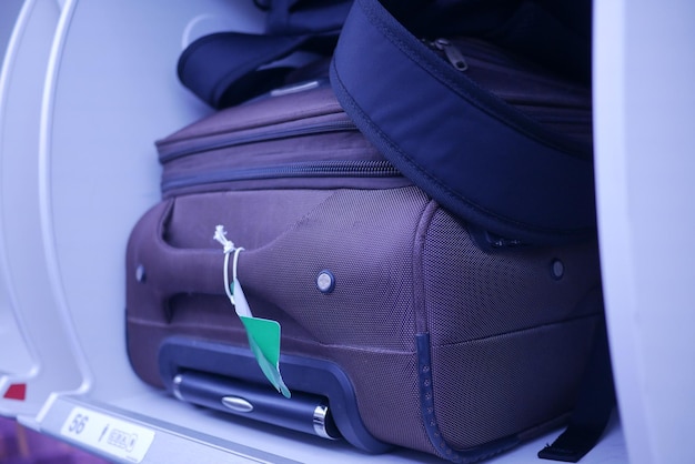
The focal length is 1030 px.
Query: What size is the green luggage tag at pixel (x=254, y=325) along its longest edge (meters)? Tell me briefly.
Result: Looks like 0.170 meters.
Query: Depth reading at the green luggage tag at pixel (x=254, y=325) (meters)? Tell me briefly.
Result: Looks like 0.963 meters.
